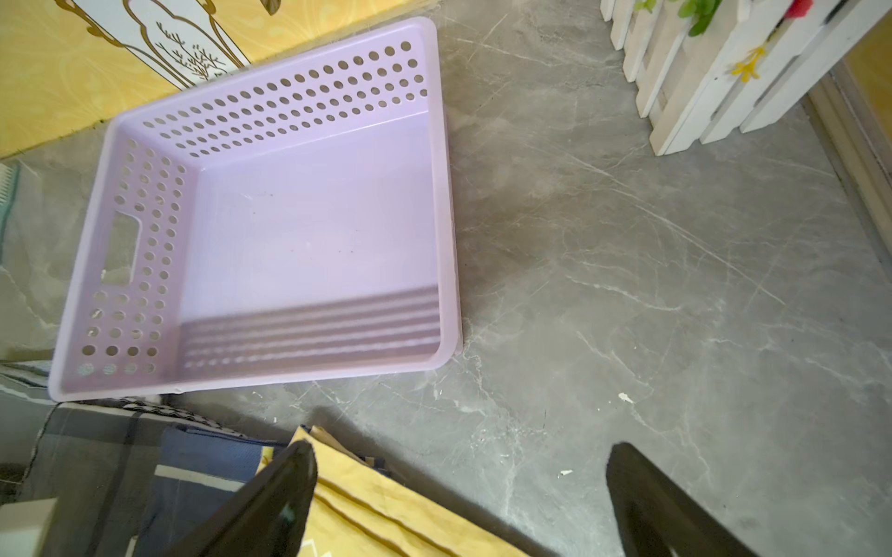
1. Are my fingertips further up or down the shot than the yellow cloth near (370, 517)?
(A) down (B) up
(B) up
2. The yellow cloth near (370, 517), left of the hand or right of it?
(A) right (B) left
(B) left
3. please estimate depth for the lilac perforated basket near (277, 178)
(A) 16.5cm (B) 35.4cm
(B) 35.4cm
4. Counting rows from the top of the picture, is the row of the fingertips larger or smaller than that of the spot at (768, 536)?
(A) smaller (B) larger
(A) smaller
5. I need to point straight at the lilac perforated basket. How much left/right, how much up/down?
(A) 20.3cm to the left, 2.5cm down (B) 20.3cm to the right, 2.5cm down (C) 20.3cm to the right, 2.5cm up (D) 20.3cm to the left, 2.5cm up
(D) 20.3cm to the left, 2.5cm up
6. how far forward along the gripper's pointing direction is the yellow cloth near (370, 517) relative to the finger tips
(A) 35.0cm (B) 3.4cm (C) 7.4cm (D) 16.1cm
(C) 7.4cm
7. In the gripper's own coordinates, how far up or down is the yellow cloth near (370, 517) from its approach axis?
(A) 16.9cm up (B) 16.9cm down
(B) 16.9cm down
